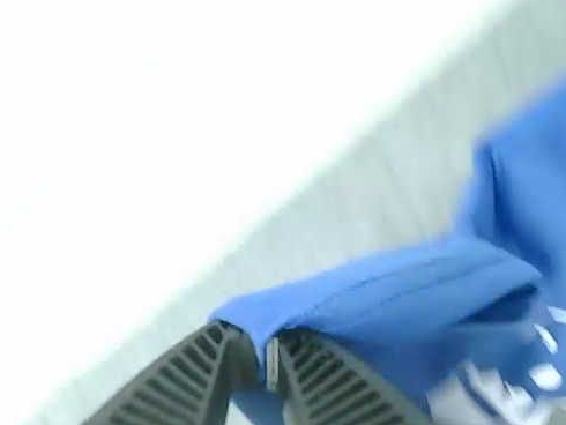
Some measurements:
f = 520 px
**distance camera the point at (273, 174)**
Roughly 54.3 centimeters from the viewpoint.

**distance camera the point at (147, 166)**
Roughly 46.9 centimeters from the viewpoint.

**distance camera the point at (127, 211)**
Roughly 48.0 centimeters from the viewpoint.

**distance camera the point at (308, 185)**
Roughly 51.9 centimeters from the viewpoint.

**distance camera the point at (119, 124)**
Roughly 44.3 centimeters from the viewpoint.

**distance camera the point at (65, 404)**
Roughly 47.5 centimeters from the viewpoint.

